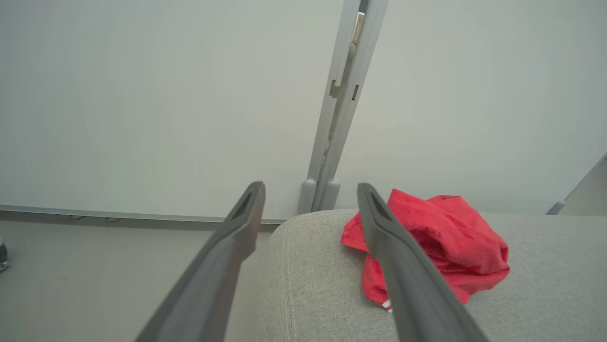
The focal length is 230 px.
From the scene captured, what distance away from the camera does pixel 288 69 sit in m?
0.467

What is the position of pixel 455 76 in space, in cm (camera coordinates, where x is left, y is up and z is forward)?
(-33.6, 20.5, 50.5)

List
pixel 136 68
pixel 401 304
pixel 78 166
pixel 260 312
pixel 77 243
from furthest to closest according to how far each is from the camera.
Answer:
1. pixel 77 243
2. pixel 78 166
3. pixel 136 68
4. pixel 260 312
5. pixel 401 304

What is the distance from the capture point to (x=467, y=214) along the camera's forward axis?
0.234 metres

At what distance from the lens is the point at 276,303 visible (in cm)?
26.2

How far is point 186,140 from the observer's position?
20.46 inches

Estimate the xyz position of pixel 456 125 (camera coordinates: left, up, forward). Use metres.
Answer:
(-0.381, 0.110, 0.570)

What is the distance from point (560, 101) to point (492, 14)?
0.331m

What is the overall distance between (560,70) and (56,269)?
127.4cm

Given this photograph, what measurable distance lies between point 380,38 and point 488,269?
0.428 m

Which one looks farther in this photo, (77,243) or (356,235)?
(77,243)

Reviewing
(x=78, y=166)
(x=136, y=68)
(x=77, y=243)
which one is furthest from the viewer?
(x=77, y=243)

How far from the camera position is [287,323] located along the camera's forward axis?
9.30 inches

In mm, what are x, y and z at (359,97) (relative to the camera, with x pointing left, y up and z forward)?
(-125, 160, 514)

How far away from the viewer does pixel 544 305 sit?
0.809 ft

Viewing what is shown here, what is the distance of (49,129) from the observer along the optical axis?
1.514 ft

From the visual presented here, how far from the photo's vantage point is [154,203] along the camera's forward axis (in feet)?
1.966

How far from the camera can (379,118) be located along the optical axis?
54.6cm

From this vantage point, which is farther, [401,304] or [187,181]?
[187,181]

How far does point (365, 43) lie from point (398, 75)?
101mm

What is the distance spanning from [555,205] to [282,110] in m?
0.998

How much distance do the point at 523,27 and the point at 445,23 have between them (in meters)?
0.178
